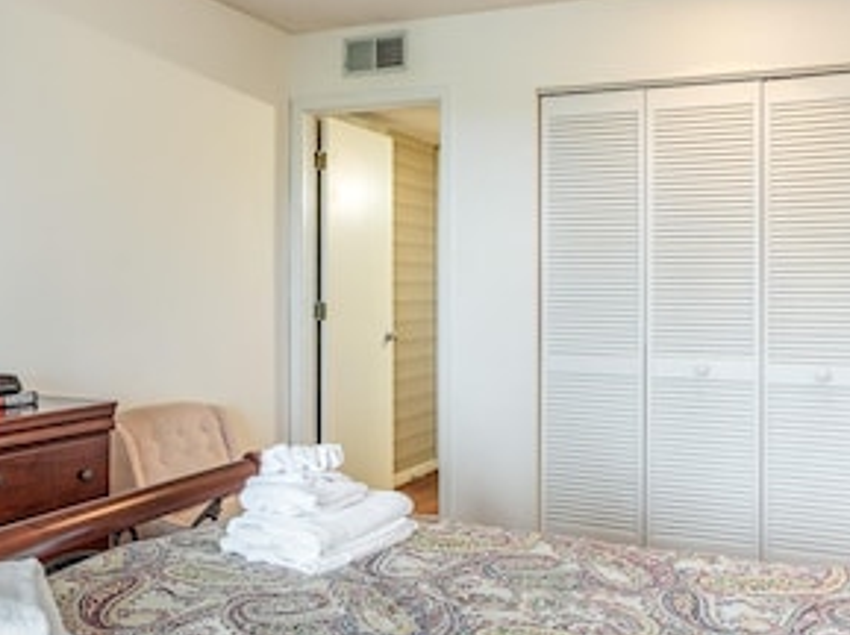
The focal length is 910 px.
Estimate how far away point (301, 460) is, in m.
1.887
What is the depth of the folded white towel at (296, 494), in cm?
181.4
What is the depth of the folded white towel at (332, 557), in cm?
175.1
